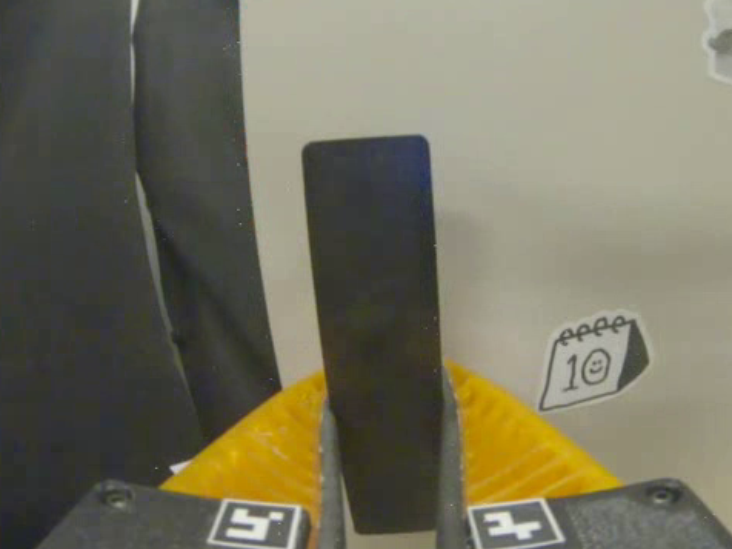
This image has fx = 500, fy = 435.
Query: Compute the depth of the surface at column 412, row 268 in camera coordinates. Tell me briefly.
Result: It's roughly 0.118 m from the lens.
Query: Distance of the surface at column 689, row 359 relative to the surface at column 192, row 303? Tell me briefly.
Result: 1.166 m or so.
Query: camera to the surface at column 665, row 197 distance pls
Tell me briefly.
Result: 0.146 m.
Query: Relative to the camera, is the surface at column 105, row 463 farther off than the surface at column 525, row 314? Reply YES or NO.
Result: YES
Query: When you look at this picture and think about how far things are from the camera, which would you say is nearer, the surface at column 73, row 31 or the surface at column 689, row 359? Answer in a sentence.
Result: The surface at column 689, row 359 is closer to the camera.
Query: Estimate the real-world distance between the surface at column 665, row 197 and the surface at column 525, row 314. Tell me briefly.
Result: Somewhere around 0.066 m.
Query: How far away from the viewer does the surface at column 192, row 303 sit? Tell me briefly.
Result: I'd estimate 1.194 m.
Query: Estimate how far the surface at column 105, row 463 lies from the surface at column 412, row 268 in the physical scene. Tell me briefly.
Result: About 1.324 m apart.
